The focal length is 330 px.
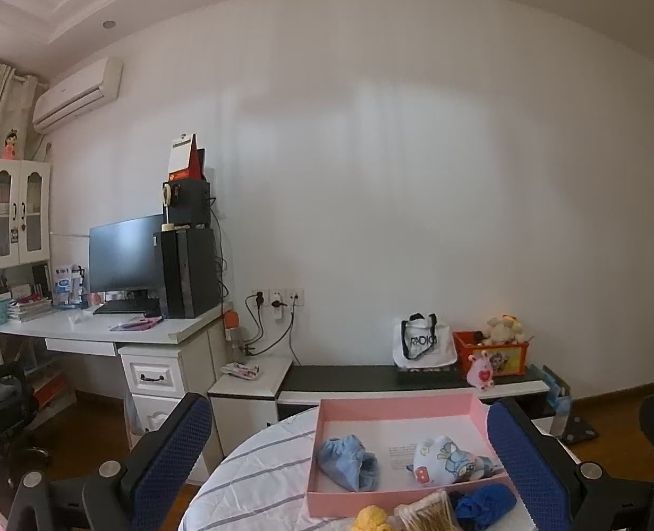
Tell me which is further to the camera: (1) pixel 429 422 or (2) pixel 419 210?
(2) pixel 419 210

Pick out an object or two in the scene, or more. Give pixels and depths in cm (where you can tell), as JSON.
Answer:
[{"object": "pink tray", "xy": [399, 402]}, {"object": "cartoon-print cloth", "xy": [447, 463]}, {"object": "light blue cloth", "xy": [349, 469], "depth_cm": 42.4}]

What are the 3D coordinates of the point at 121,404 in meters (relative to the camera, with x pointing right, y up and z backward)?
(-1.602, -0.999, -2.062)

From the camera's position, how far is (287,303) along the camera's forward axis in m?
1.84

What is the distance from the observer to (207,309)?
1691 millimetres

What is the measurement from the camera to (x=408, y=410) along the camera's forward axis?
22.82 inches

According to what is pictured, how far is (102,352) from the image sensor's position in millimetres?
1367

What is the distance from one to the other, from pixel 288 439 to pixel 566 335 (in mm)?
1950

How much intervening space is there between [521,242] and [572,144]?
30.47 inches

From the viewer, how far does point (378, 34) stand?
65.38 inches

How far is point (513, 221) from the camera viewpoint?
1680 mm

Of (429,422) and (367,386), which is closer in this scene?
(429,422)

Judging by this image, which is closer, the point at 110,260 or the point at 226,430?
the point at 226,430

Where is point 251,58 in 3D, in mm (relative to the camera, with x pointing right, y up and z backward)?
(-484, 1287, -1757)

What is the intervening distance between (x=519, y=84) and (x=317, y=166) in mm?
1352

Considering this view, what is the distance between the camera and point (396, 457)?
1.509ft

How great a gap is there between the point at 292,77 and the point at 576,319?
2257 mm

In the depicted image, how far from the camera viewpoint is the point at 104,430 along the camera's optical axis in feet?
5.67
